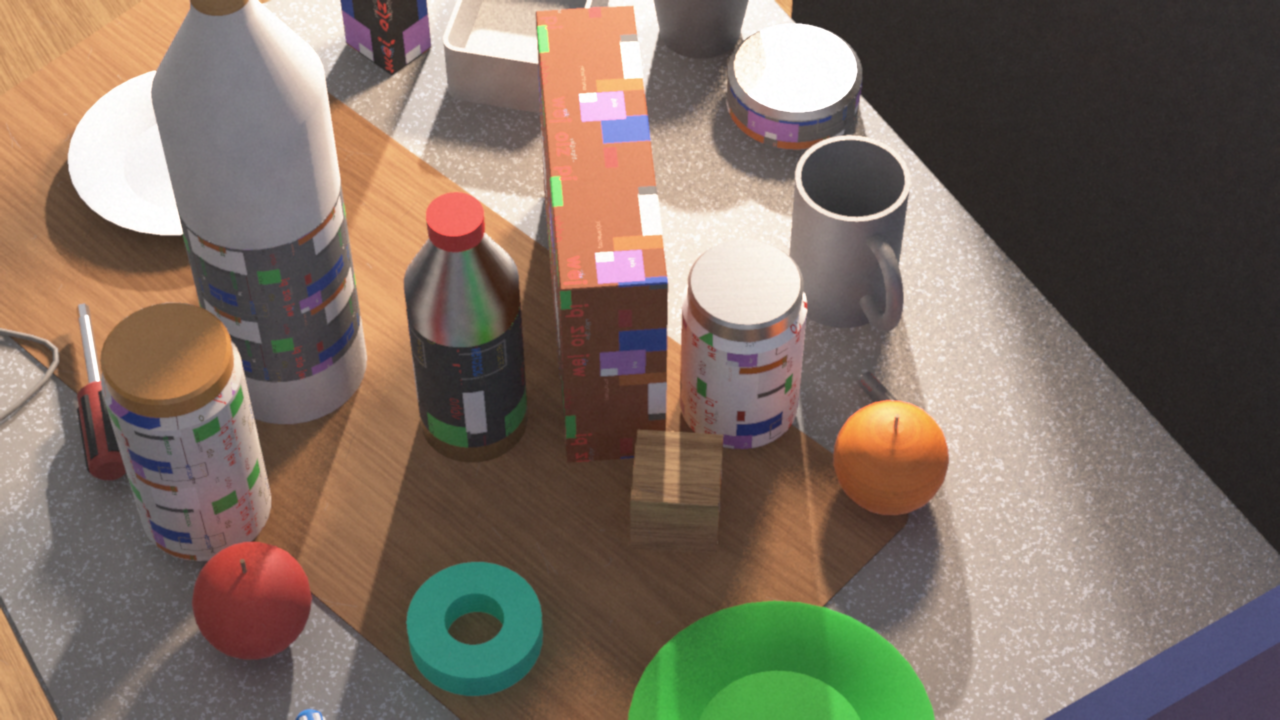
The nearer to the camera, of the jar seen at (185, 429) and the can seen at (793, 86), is the jar.
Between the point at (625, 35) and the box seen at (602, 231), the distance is 0.15 meters.
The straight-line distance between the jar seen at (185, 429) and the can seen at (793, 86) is 0.48 meters.
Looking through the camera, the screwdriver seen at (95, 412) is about 1.32 meters away.
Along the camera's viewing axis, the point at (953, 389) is 1.36 meters out.
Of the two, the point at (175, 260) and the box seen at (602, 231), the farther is the point at (175, 260).
